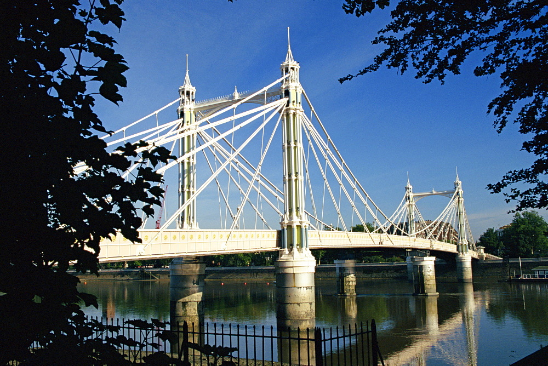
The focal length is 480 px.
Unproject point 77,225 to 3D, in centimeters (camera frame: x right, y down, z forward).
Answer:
(-119, 26, 292)

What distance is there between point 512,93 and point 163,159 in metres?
6.94

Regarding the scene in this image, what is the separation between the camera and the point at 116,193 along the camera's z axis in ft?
9.72

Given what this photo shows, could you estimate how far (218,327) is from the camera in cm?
2566

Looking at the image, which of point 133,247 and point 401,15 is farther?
point 133,247

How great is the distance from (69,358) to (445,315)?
30760mm

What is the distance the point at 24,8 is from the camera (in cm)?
289

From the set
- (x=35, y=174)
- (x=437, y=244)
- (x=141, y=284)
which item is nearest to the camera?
(x=35, y=174)

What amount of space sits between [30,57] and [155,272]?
256 feet

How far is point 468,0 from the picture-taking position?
6820 mm

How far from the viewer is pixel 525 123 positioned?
8641 mm

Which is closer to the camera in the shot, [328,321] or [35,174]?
[35,174]

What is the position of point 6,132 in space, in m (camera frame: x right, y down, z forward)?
(-1.52, -0.29, 2.73)

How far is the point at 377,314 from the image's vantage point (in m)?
30.7

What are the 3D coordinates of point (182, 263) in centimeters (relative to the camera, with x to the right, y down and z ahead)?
(-494, 435, 2586)

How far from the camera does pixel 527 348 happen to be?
62.8 feet

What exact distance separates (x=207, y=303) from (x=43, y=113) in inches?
1516

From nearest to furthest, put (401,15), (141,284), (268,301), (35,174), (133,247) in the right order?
(35,174)
(401,15)
(133,247)
(268,301)
(141,284)

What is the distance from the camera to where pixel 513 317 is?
27.6 m

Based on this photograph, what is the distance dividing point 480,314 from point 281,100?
17830 millimetres

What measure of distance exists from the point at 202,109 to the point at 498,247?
64.2 m

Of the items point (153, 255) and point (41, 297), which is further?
point (153, 255)

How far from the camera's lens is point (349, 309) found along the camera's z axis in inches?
1332
